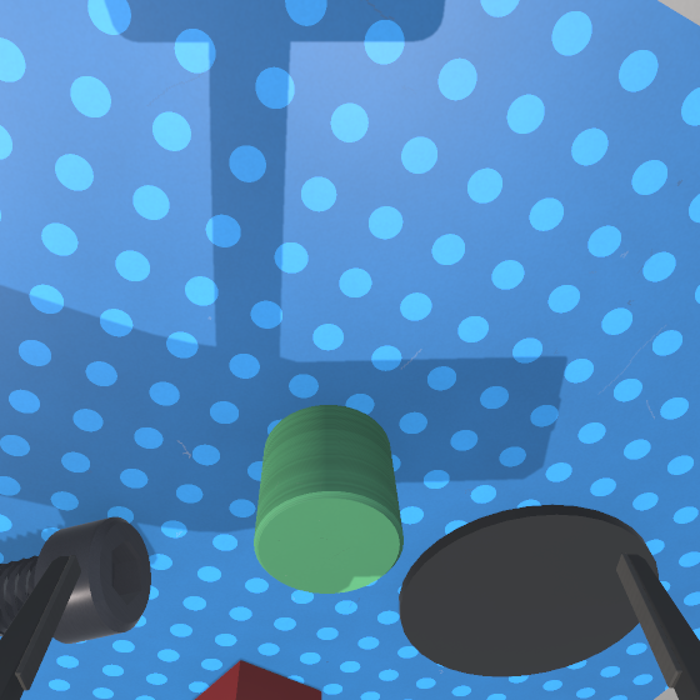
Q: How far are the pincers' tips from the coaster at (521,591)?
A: Roughly 0.110 m.
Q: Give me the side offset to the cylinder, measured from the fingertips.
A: 0.005 m to the left.
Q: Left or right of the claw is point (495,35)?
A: Right.
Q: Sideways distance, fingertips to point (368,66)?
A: 0.004 m to the right.
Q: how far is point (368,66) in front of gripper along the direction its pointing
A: Roughly 0.053 m.
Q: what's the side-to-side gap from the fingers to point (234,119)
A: 0.023 m to the left.
